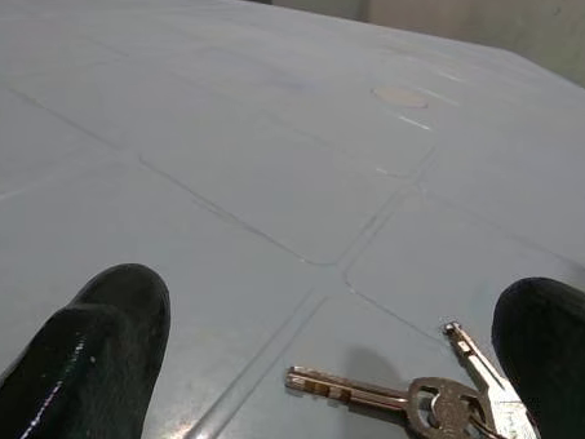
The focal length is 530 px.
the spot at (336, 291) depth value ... 6.9 inches.
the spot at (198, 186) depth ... 8.7 inches.
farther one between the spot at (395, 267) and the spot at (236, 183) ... The spot at (236, 183).
